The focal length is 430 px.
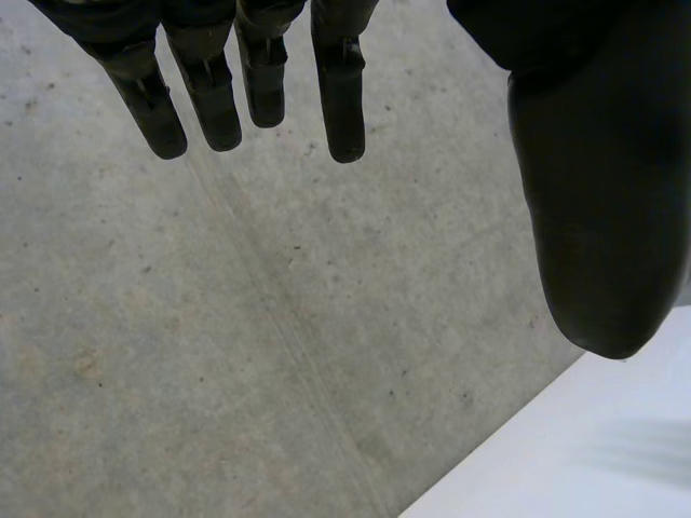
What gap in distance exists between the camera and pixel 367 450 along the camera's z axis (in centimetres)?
63.3

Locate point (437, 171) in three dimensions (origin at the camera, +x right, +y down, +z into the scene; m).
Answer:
(0.173, -0.174, 0.803)

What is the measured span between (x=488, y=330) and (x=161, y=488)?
56.2 centimetres

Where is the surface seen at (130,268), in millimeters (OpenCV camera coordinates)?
(-299, 8, 583)

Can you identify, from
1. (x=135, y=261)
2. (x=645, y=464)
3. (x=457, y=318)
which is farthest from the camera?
(x=457, y=318)

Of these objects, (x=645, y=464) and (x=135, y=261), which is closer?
(x=645, y=464)

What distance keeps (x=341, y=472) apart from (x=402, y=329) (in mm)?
235

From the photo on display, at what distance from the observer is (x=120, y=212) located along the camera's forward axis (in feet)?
1.956

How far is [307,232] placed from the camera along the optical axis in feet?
2.247

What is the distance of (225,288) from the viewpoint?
620mm

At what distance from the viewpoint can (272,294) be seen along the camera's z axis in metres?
0.642

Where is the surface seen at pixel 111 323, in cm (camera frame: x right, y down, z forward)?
(-31.2, 8.1, 56.0)

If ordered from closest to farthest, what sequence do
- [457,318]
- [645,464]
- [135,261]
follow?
1. [645,464]
2. [135,261]
3. [457,318]

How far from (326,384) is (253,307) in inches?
6.31

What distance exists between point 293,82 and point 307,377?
503 millimetres

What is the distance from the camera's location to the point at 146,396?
0.553 m

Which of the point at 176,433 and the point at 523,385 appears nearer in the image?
the point at 176,433

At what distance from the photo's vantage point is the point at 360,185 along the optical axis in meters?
0.739

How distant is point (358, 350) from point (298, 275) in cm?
15.0

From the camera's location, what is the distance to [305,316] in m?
0.650

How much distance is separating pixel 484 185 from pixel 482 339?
0.303 m

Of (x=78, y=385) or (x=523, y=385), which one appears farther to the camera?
(x=523, y=385)

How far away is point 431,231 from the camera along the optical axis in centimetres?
76.5
